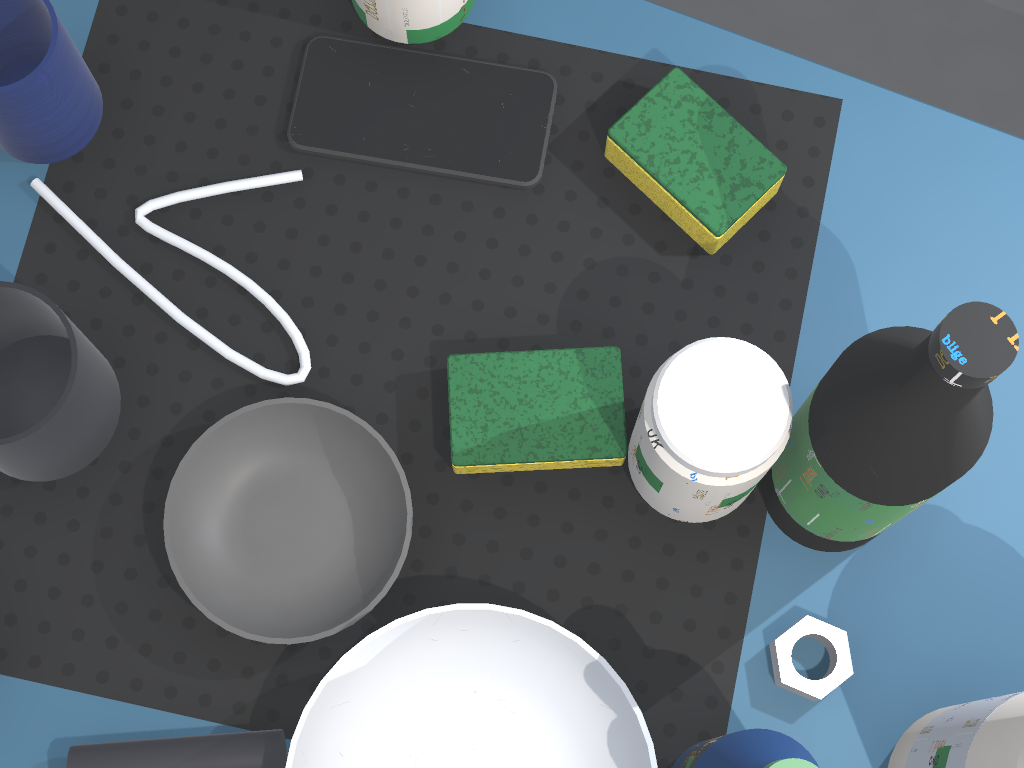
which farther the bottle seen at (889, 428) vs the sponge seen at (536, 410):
the sponge
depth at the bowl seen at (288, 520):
90.9 cm
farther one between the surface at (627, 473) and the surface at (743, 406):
the surface at (627, 473)
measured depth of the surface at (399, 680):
87.3 cm
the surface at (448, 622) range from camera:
85.7 cm
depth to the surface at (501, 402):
90.0 cm
